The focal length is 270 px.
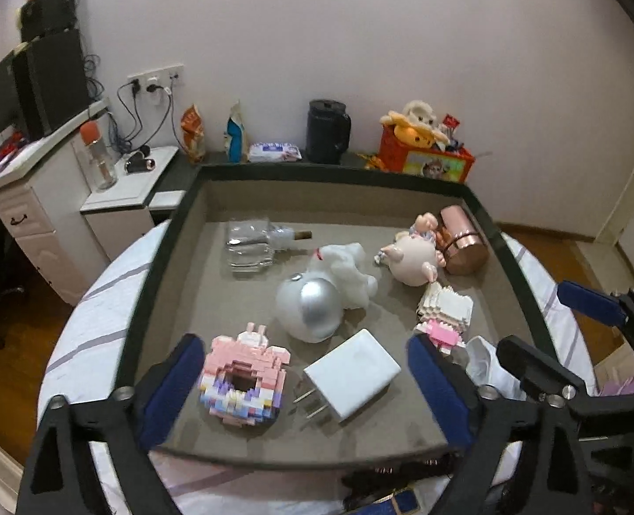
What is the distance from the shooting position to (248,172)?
0.242 meters

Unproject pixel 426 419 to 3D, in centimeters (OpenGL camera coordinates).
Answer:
(7.7, -11.1, -15.1)

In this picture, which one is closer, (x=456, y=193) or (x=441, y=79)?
(x=456, y=193)

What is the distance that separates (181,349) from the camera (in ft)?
0.290

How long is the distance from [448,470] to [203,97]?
115.7cm

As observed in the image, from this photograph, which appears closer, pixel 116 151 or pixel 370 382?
pixel 370 382

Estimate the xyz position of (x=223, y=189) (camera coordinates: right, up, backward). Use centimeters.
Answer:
(-9.1, 6.7, -24.8)

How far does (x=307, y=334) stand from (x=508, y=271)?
179 millimetres

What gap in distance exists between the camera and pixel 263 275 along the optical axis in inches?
8.76

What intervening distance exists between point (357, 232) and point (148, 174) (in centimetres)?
87.9

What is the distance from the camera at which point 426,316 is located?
189 millimetres

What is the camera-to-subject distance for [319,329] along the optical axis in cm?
16.6

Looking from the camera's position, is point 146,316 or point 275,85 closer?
point 146,316

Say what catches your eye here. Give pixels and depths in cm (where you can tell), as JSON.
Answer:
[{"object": "copper tin", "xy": [461, 240], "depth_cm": 21.7}, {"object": "pig doll", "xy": [413, 257], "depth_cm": 19.1}, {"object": "glass bottle", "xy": [251, 246]}, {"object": "white plug charger", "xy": [351, 374], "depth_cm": 15.1}, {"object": "dark-rimmed tray", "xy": [520, 282], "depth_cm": 17.7}]

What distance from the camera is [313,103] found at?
2.786 ft

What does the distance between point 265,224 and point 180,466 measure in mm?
198

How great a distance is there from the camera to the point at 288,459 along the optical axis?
13.0cm

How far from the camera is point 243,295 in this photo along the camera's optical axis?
208mm
